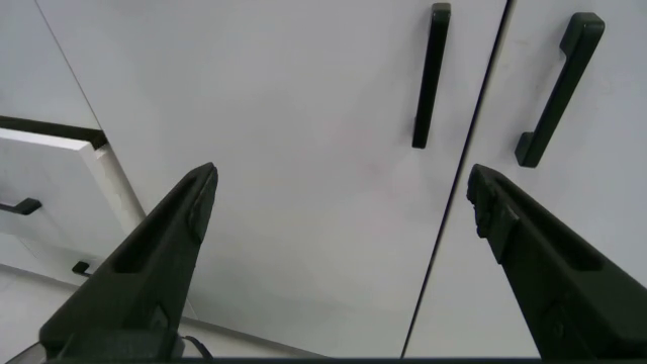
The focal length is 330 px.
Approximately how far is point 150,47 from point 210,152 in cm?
11.4

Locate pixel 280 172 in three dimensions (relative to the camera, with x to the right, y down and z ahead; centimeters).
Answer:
(-4.3, -0.9, 34.6)

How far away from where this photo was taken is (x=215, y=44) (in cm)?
27.6

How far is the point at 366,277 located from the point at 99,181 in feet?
1.189

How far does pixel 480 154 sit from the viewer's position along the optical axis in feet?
0.881

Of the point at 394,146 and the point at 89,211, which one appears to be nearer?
the point at 394,146

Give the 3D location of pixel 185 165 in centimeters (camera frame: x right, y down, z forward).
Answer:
(-15.8, -1.8, 38.2)

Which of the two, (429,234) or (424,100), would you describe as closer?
(424,100)

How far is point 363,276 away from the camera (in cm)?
40.8

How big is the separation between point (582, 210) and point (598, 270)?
0.818 feet

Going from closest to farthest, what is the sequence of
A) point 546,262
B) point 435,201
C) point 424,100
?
point 546,262, point 424,100, point 435,201

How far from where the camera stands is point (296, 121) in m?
0.302

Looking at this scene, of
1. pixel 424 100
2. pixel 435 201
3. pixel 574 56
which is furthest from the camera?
pixel 435 201

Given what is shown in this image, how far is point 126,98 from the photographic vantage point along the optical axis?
0.341 m

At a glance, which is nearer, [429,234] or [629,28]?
[629,28]

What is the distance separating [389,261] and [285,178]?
0.152 meters

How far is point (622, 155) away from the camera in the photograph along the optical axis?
0.238m

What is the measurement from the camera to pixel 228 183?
38.0 cm

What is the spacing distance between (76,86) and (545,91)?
439 millimetres

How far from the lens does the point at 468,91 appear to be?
0.796 feet

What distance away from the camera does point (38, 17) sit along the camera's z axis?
30.7cm

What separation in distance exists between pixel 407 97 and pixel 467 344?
34.6 centimetres

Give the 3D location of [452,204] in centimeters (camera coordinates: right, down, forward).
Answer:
(12.1, 2.2, 30.7)
